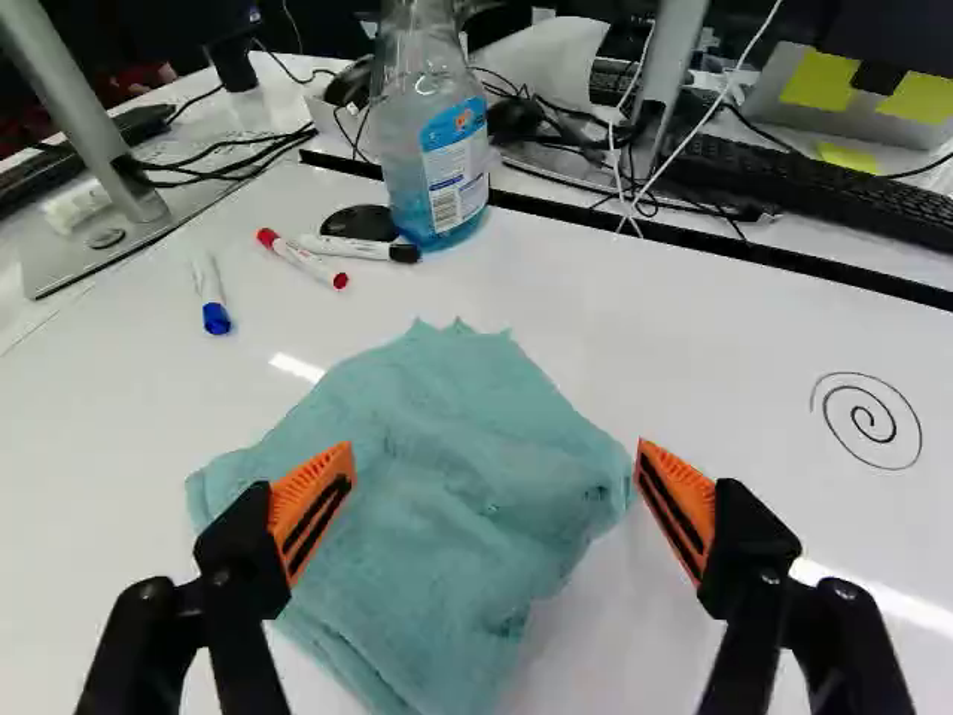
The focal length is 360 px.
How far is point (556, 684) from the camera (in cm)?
16.3
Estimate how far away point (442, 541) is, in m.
0.180
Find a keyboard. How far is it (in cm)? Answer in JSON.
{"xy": [812, 191], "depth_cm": 38.0}
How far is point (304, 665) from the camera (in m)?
0.162
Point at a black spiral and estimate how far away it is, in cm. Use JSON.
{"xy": [865, 422], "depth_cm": 25.2}
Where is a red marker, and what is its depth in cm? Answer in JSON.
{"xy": [303, 261], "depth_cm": 33.3}
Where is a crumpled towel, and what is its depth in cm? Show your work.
Position in the image: (447, 492)
Edge pixels: (294, 640), (553, 385)
Size in pixels = √((553 − 294)² + (640 − 385)²) = 363 px
True size ≈ 20.3 cm
Distance = focal length × true size ÷ size in pixels = 360 × 20.3 ÷ 363 = 20.1 cm
